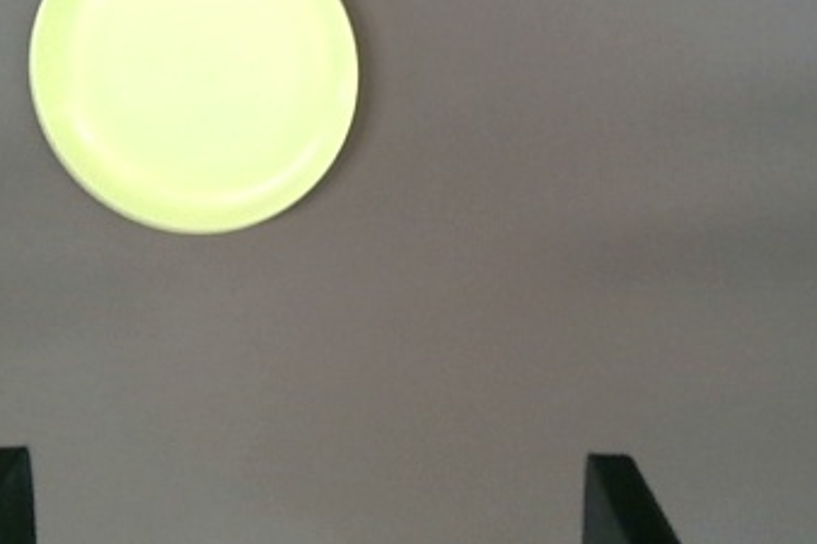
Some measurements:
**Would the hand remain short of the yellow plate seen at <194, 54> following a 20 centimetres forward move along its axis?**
Yes.

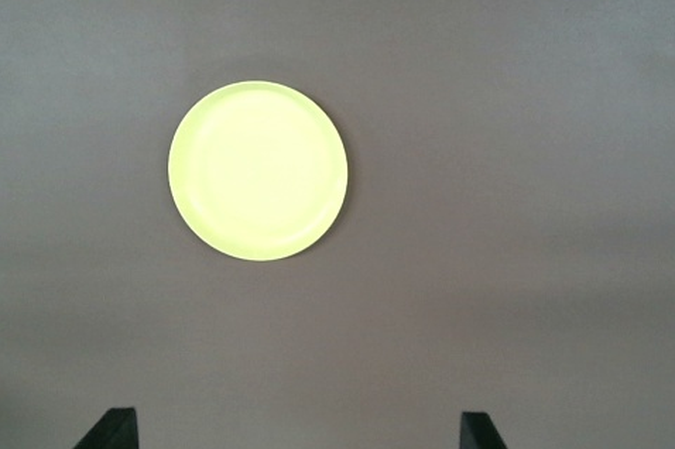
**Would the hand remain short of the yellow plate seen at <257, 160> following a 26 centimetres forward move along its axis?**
Yes.

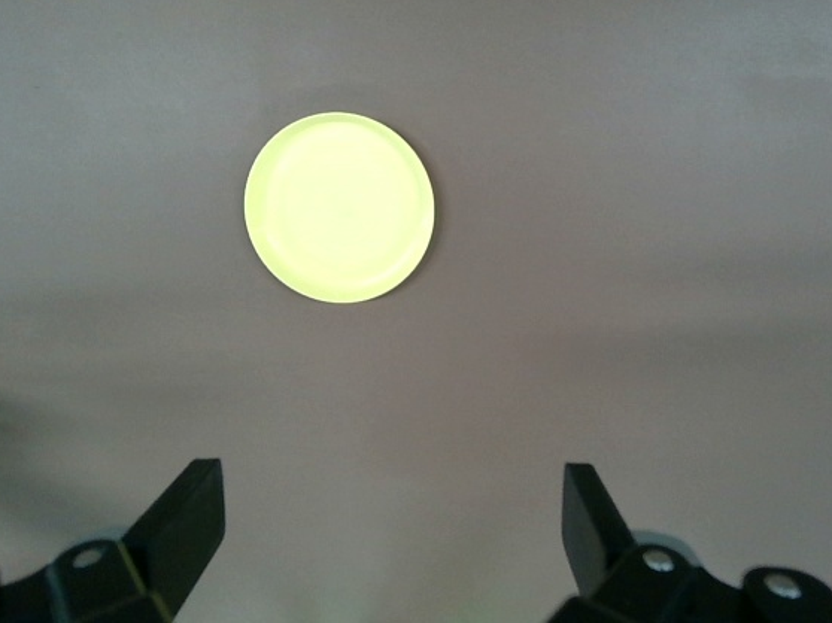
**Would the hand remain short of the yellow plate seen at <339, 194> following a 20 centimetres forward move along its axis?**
Yes.

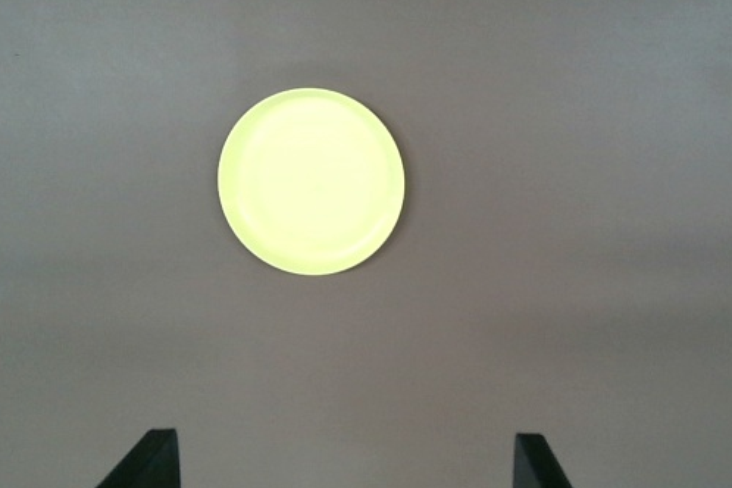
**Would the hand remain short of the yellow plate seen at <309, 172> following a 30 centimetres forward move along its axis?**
Yes.

